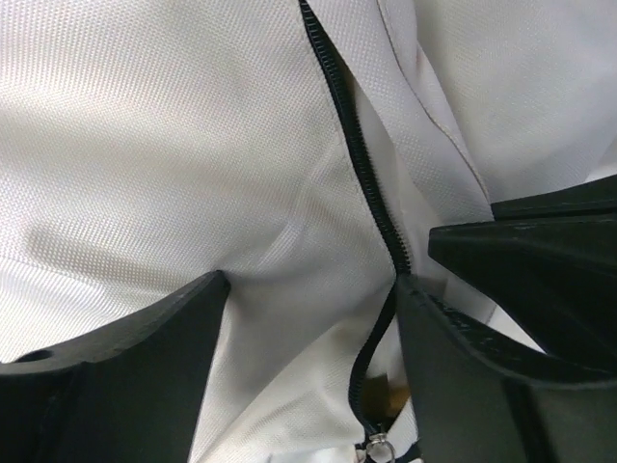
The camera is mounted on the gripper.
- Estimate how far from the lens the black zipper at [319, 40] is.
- 12.4 centimetres
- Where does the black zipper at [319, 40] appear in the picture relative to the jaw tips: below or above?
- above
